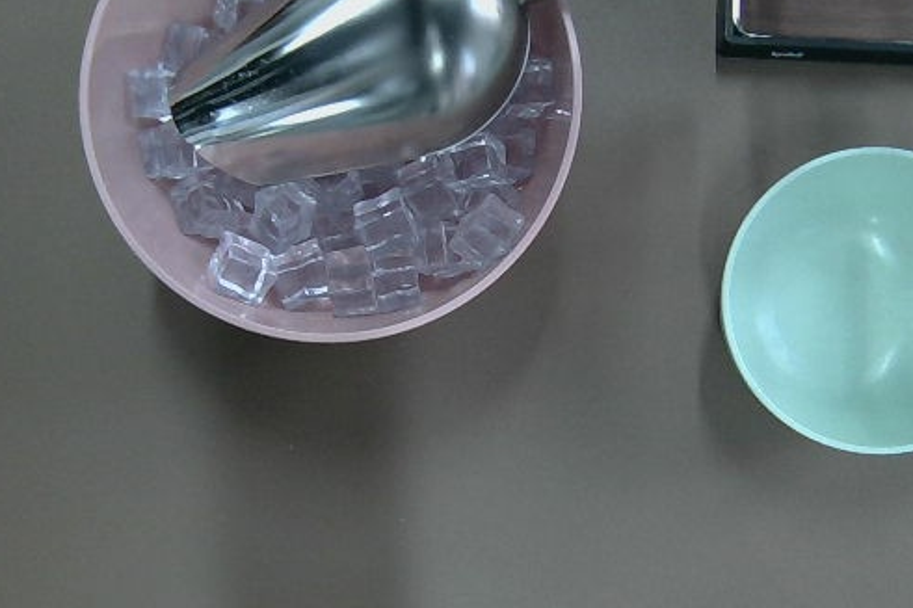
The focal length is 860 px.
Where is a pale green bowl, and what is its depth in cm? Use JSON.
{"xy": [878, 290], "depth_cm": 42.2}
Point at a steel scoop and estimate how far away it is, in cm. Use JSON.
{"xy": [382, 58], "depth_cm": 32.6}
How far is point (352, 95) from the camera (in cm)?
33.2
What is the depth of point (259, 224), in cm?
37.3
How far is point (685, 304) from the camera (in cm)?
43.0
